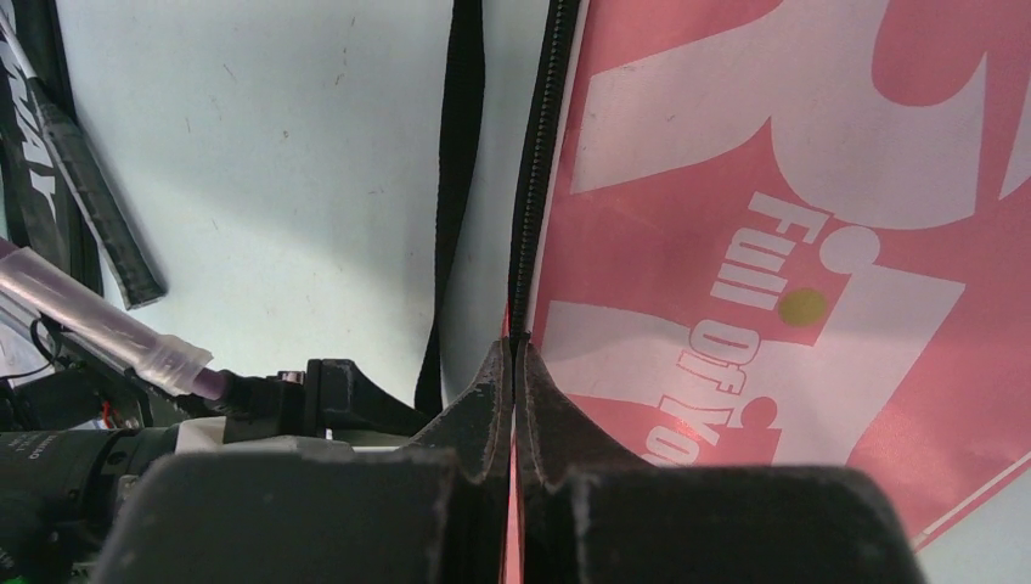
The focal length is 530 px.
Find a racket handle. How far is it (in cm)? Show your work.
Pixel: (141, 288)
Opposite edges: (44, 95), (148, 304)
Span in the image = √((148 - 44)² + (304 - 95)²) = 233 px
Real span ≈ 19.8 cm
Distance = focal length × real span / span in the image = 530 × 19.8 / 233 = 45.0 cm
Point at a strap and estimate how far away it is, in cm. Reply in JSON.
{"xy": [463, 76], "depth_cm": 24.0}
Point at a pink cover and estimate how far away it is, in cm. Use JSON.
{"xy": [782, 321], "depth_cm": 19.4}
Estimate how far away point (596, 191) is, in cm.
21.1
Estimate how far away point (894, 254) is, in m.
0.171
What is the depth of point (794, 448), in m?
0.206
